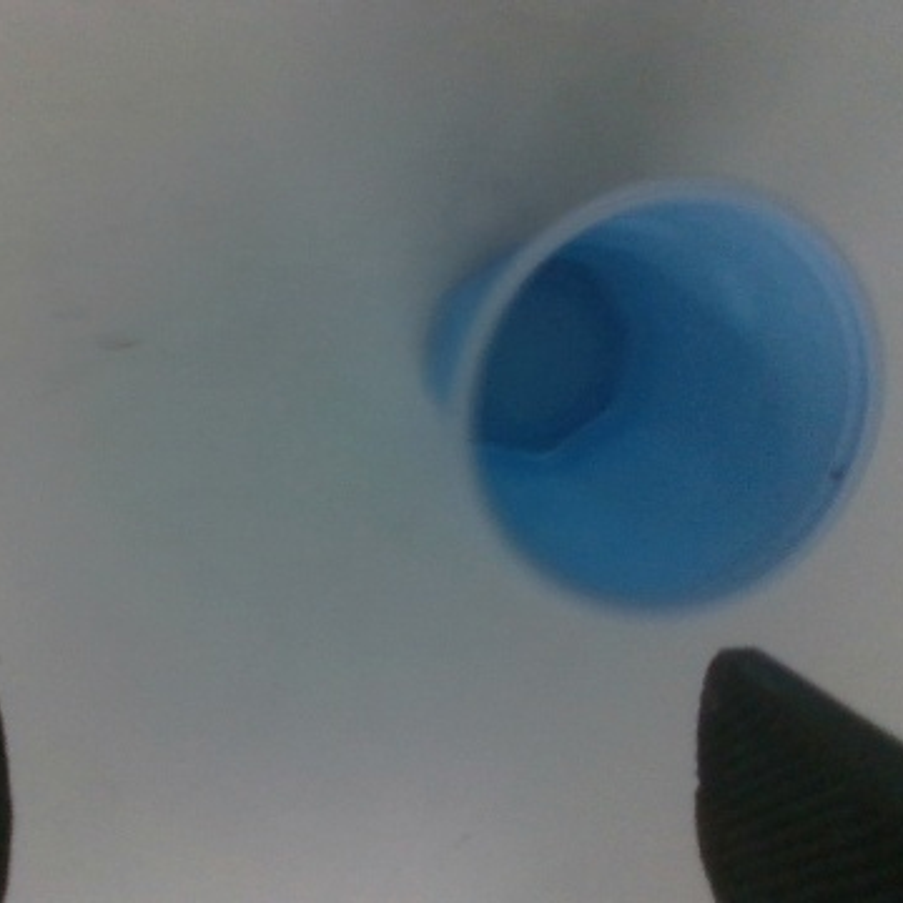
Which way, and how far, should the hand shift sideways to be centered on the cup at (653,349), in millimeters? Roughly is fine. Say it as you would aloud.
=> sixty-eight millimetres to the right
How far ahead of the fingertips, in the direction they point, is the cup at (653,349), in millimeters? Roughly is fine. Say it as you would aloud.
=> one hundred thirty-four millimetres
